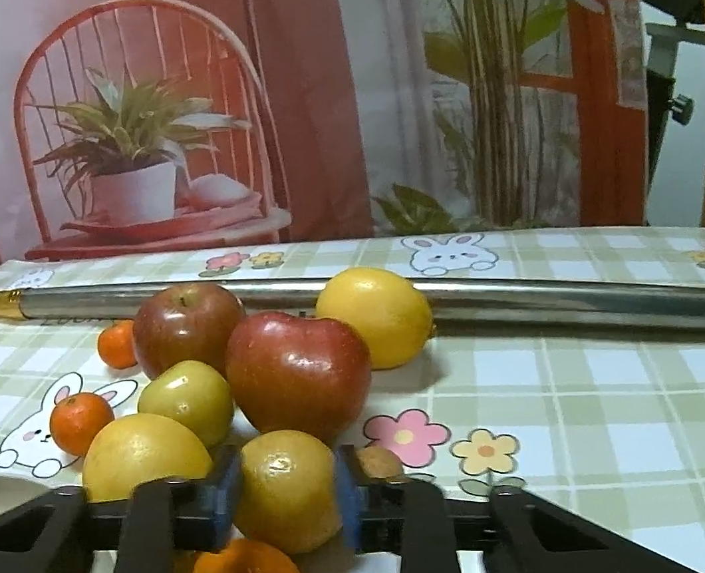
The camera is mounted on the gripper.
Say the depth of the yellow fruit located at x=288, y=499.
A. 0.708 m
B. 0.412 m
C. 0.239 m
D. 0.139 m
D.
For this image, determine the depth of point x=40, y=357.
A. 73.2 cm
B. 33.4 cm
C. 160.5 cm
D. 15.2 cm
B.
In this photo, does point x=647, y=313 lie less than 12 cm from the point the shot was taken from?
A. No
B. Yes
A.
